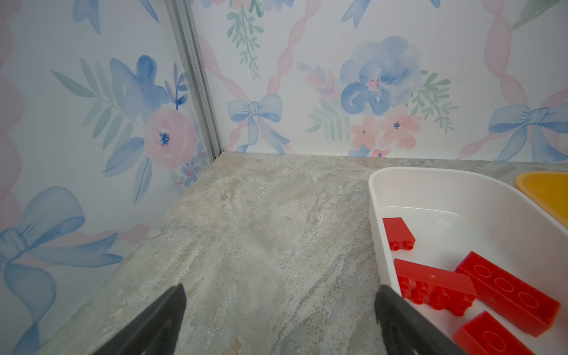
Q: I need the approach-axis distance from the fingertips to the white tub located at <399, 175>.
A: 7.8 inches
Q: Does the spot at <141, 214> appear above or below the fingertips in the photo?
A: Above
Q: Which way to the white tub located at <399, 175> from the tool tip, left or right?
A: Right
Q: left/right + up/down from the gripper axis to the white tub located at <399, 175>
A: Right 7.0 inches; down 1.4 inches
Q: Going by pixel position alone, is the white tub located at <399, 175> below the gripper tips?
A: No
